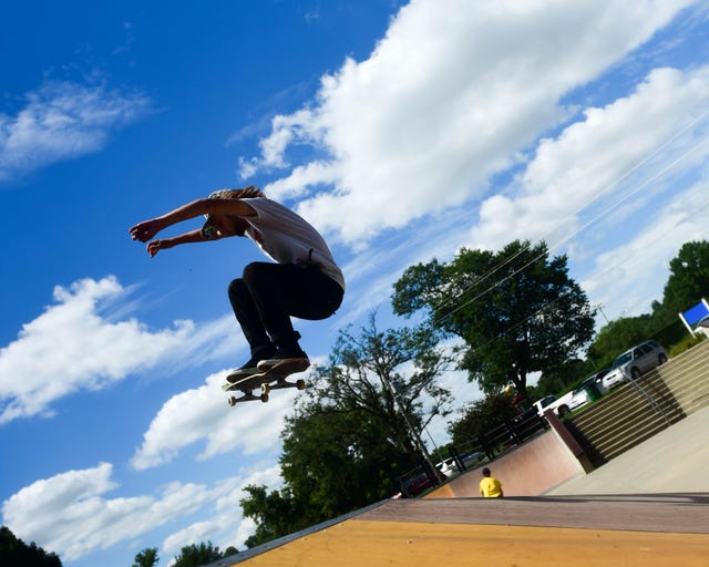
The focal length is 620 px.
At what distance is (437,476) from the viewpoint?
30.2m

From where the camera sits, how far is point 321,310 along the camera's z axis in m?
4.38

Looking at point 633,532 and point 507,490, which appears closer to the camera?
point 633,532

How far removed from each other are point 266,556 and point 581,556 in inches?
63.9

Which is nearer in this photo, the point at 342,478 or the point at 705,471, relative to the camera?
the point at 705,471

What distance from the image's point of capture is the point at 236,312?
14.8 feet

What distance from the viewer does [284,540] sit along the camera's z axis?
3355 mm

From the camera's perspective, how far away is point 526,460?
71.9 ft

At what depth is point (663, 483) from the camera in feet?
42.2

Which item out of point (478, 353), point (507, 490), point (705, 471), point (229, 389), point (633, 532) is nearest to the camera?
point (633, 532)

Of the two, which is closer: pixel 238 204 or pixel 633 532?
pixel 633 532

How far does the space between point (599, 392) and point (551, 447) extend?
13.5 meters

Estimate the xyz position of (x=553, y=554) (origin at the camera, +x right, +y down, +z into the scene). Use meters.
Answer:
(0.68, 0.92, 2.11)

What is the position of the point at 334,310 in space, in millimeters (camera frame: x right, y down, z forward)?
(-145, 193, 4402)

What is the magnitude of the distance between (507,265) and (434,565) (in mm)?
48394

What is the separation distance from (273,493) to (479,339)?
20.4 meters

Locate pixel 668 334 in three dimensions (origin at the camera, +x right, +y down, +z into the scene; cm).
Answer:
(2855, 468, 5638)

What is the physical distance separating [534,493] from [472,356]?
24.6m

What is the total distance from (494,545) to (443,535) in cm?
40

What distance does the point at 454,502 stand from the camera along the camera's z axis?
12.3 ft

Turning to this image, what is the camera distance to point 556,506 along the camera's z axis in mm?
3184

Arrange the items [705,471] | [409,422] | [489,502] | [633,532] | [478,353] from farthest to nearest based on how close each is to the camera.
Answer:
[478,353] → [409,422] → [705,471] → [489,502] → [633,532]

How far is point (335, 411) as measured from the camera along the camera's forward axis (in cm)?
3656
